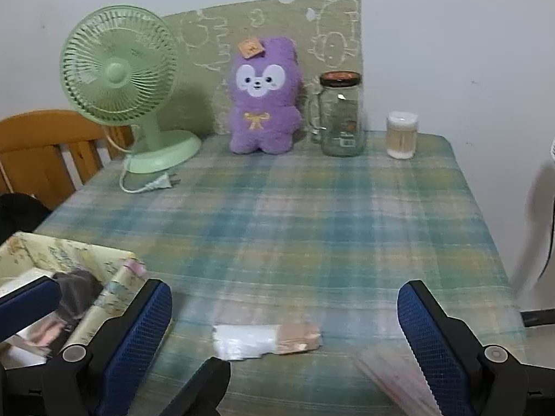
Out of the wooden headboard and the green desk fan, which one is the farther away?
The wooden headboard
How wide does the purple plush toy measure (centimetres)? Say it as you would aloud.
Thirteen centimetres
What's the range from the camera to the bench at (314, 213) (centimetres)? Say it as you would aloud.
Forty-six centimetres
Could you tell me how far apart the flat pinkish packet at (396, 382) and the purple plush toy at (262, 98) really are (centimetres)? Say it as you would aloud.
Forty-nine centimetres
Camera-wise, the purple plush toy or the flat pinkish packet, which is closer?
The flat pinkish packet
